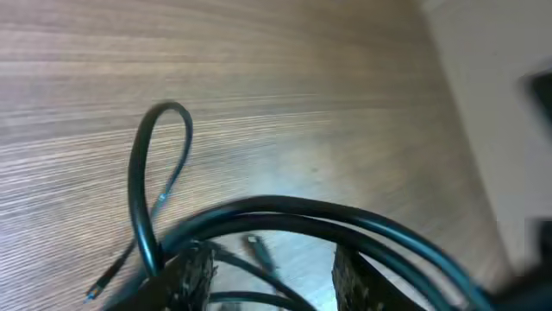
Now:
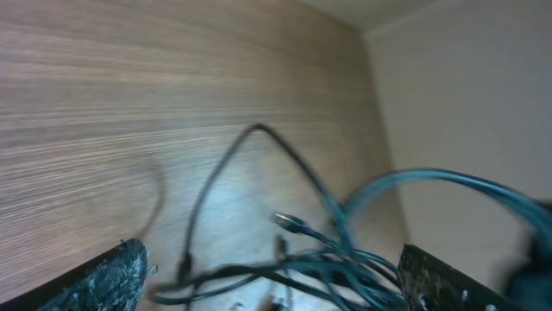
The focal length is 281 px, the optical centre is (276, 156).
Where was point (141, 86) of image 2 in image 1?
[125, 79]
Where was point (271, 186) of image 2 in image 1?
[297, 186]
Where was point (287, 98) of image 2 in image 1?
[317, 82]
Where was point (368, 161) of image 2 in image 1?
[436, 153]
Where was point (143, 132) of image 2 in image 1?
[128, 129]
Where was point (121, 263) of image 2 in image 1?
on the gripper
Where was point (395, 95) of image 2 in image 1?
[469, 71]
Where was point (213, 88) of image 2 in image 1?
[217, 76]
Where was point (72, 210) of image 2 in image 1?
[37, 217]
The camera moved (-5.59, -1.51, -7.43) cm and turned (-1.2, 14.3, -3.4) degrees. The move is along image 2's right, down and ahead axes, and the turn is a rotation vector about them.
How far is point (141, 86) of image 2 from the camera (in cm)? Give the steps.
In image 1: (125, 79)
Lens distortion: small
Without the rotation = (125, 79) rotated by (1.2, -14.3, 3.4) degrees = (23, 44)
Shift in x = 23 - 141 = -118 px
Pixels from centre = 23 - 276 = -253 px
Depth = (focal length · move right - pixels from centre · move ahead) / shift = (281 · (-5.59) - (-253) · (-7.43)) / (-118) = (-1570.79 - 1879.79) / (-118) = -3450.58 / (-118) = 29.2 cm
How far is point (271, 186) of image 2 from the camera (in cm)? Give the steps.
In image 1: (297, 186)
Lens distortion: small
Without the rotation = (297, 186) rotated by (1.2, -14.3, 3.4) degrees = (225, 179)
Shift in x = 225 - 271 = -46 px
Pixels from centre = 225 - 276 = -51 px
Depth = (focal length · move right - pixels from centre · move ahead) / shift = (281 · (-5.59) - (-51) · (-7.43)) / (-46) = (-1570.79 - 378.93) / (-46) = -1949.72 / (-46) = 42.4 cm
